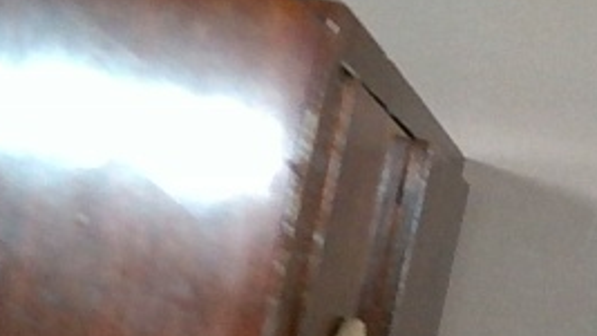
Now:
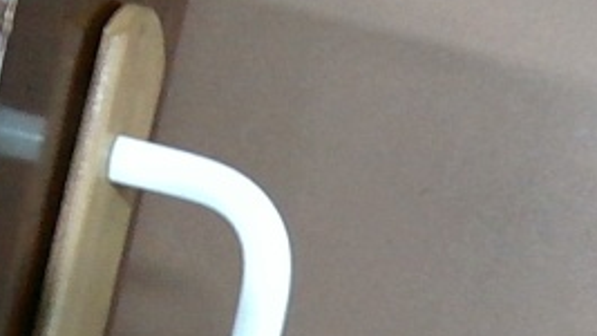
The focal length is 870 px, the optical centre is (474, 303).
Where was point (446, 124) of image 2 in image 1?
out of view
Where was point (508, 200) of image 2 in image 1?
out of view
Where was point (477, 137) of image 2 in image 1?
out of view
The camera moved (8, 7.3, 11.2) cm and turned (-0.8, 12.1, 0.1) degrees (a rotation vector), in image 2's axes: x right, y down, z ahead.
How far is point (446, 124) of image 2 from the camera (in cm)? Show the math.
In image 1: out of view, so can't triangulate
Depth ≈ 28.6 cm
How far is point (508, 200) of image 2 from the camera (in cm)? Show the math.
In image 1: out of view, so can't triangulate
Depth ≈ 28.8 cm
